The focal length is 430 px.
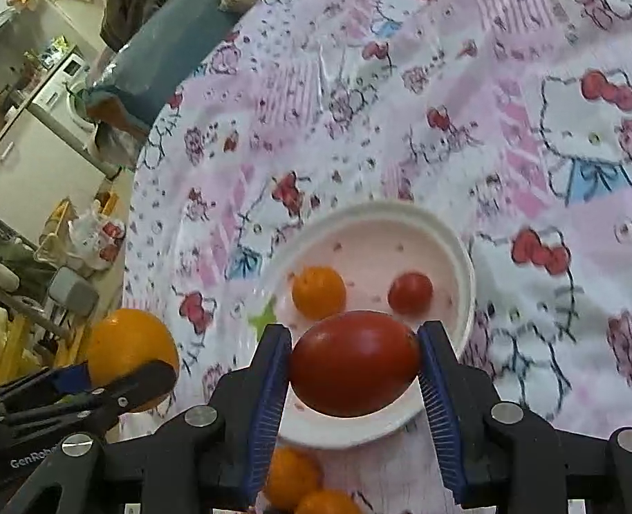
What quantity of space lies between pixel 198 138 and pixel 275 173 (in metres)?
0.15

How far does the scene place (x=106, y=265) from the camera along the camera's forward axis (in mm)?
1951

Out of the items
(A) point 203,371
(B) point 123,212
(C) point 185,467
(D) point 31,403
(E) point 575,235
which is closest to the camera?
(C) point 185,467

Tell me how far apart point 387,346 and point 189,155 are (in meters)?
0.52

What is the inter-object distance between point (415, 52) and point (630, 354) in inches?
15.22

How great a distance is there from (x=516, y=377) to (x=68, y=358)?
1.59 meters

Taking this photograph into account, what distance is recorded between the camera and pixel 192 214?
504 mm

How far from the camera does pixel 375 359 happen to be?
0.345 feet

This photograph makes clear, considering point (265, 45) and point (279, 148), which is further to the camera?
point (265, 45)

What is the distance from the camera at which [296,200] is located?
434 mm

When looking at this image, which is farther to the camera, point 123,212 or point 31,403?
point 123,212

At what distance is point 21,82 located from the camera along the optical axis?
2.26 meters

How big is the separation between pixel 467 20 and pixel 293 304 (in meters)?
0.35

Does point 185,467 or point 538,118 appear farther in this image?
point 538,118

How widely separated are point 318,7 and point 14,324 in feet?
5.44

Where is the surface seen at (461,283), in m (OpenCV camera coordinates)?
(0.097, 0.019, 0.276)

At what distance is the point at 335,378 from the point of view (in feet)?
0.35

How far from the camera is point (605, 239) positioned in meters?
0.22

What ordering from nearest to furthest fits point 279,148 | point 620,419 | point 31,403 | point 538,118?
point 620,419
point 31,403
point 538,118
point 279,148

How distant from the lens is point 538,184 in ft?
0.91

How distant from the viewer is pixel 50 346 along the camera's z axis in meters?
1.86

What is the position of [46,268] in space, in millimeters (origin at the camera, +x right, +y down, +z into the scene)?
(-1483, 88, 2011)

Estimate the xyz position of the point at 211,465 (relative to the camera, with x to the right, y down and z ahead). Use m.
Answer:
(-0.020, 0.038, 0.070)
